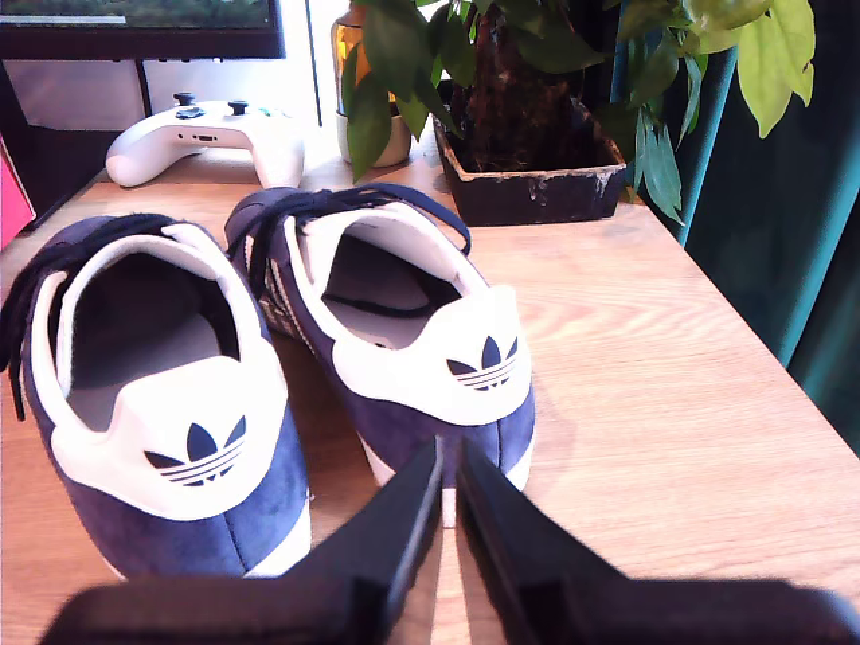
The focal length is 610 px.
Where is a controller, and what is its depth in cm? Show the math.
Pixel: (178, 133)
Edges: (117, 139), (301, 141)
Apparent span = sqrt((301 - 117)^2 + (141 - 139)^2) = 184 px
True span: about 14.3 cm
Depth = focal length * true span / apparent span = 610 * 14.3 / 184 = 47.4 cm
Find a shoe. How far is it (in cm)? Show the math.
Pixel: (202, 484)
Edges: (45, 447), (279, 361)
Apparent span = sqrt((279 - 45)^2 + (447 - 361)^2) = 249 px
True span: about 7.6 cm
Depth = focal length * true span / apparent span = 610 * 7.6 / 249 = 18.6 cm
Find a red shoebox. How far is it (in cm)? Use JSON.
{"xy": [16, 208], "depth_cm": 39.1}
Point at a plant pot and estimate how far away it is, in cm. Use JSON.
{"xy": [578, 194], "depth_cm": 43.6}
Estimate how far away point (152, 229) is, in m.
0.24
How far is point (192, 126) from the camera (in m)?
0.48
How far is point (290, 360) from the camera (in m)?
0.33
